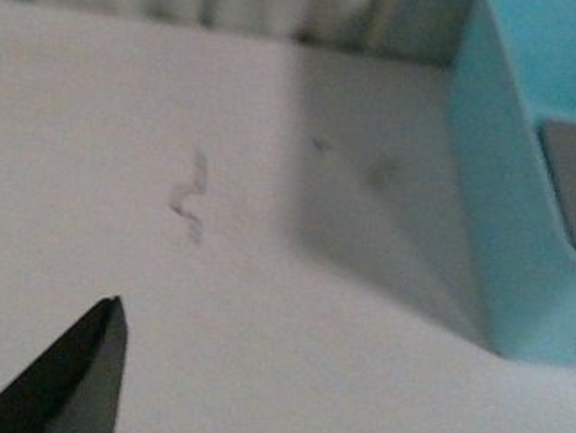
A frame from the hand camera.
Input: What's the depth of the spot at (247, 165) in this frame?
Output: 43.6 centimeters.
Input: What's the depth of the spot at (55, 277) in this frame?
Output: 36.9 centimeters.
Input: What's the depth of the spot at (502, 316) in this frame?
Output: 38.7 centimeters.
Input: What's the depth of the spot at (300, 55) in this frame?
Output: 50.3 centimeters.
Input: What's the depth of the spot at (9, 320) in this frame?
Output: 35.1 centimeters.
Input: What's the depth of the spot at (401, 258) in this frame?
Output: 42.0 centimeters.
